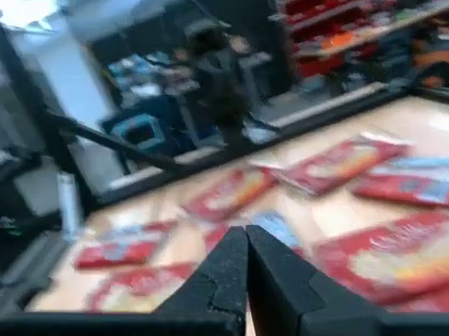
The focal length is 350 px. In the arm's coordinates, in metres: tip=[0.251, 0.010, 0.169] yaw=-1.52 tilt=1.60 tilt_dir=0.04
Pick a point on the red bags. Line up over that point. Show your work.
Red bags: pixel (413, 252)
Going straight down, the gripper lands: below the image
Offset right in the image ≈ 0.116 m
Offset up in the image ≈ 0.165 m
Image right, in the arm's axes = (cos(yaw), sin(yaw)) = (cos(-1.52), sin(-1.52)) = (0.051, -0.999)
Image up, in the arm's axes = (-sin(yaw), cos(yaw)) = (0.999, 0.051)
Move = offset right × image right + offset up × image up = 0.116 × (0.051, -0.999) + 0.165 × (0.999, 0.051) = (0.171, -0.107) m
New position = tip + move = (0.251, 0.010) + (0.171, -0.107) = (0.422, -0.097) m
Distance to move = √(0.171² + (-0.107)²) = 0.202 m
Already lined up (within 0.02 m)? 0.202 ≥ 0.02, so no
